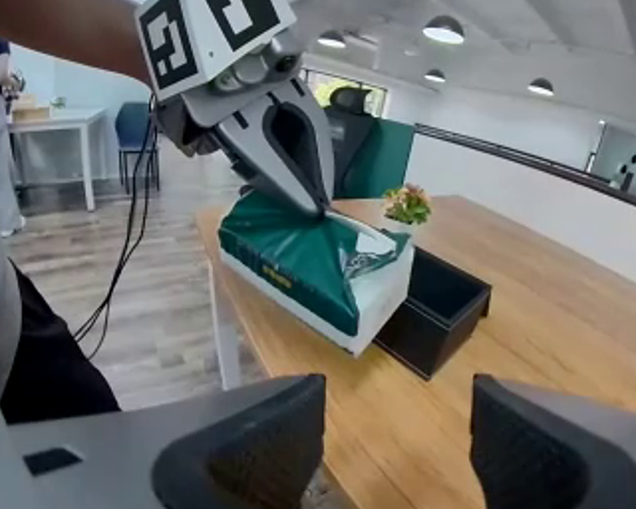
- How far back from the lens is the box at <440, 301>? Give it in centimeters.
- 42.3 cm from the camera.
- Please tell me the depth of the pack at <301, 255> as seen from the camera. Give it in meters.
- 0.222 m or so.
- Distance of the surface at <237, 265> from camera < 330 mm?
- yes
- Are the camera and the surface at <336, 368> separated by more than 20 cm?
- yes
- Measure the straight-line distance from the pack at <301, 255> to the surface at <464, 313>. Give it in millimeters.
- Close to 204 mm.
